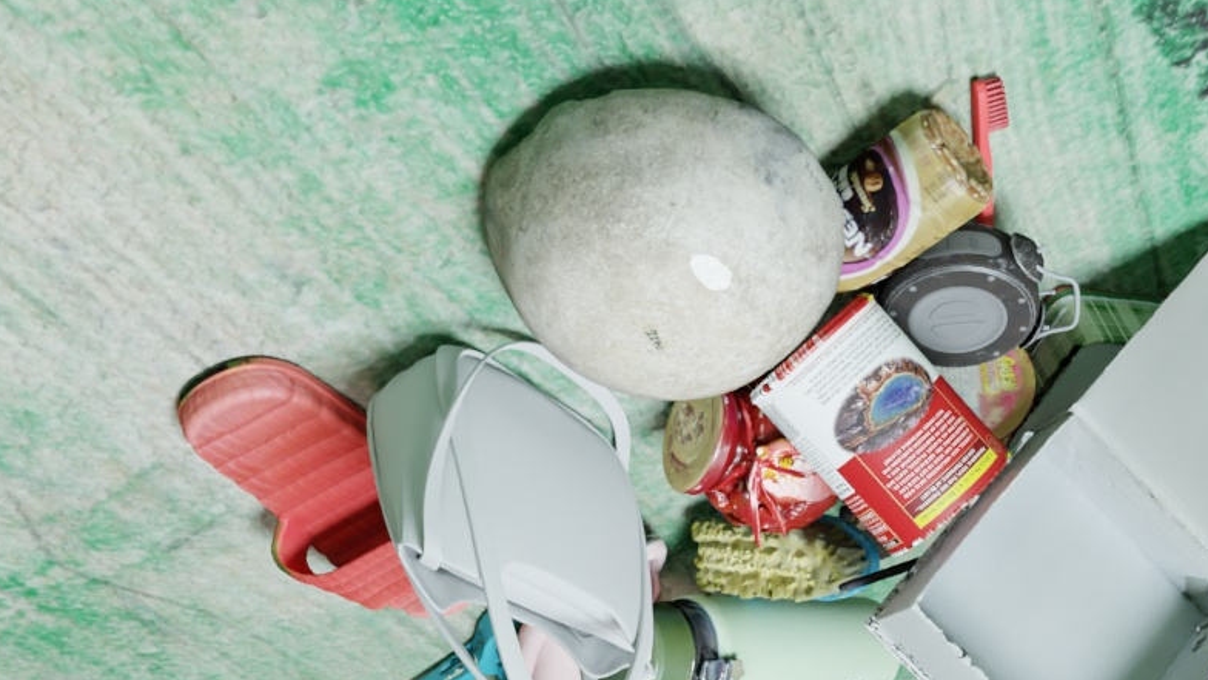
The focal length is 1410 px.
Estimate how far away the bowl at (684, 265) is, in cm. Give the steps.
Edge pixels: (486, 244), (843, 244)
Actual size across the line of sight ~ 17.2 cm
Apparent size = 843 - 486 = 357 px
Distance from the camera = focal length * actual size / apparent size = 1410 * 17.2 / 357 = 67.9 cm
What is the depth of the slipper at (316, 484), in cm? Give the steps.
Edge pixels: (232, 359), (418, 615)
Actual size across the line of sight ~ 18.0 cm
Apparent size = sqrt((418 - 232)**2 + (615 - 359)**2) = 316 px
Distance from the camera = focal length * actual size / apparent size = 1410 * 18.0 / 316 = 80.3 cm
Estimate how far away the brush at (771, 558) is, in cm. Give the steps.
Edge pixels: (694, 558), (871, 564)
Actual size across the line of sight ~ 11.3 cm
Apparent size = sqrt((871 - 694)**2 + (564 - 558)**2) = 177 px
Distance from the camera = focal length * actual size / apparent size = 1410 * 11.3 / 177 = 90.0 cm
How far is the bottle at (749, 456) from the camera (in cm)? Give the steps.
Edge pixels: (676, 402), (789, 531)
Actual size across the line of sight ~ 10.1 cm
Apparent size = sqrt((789 - 676)**2 + (531 - 402)**2) = 171 px
Distance from the camera = focal length * actual size / apparent size = 1410 * 10.1 / 171 = 83.3 cm
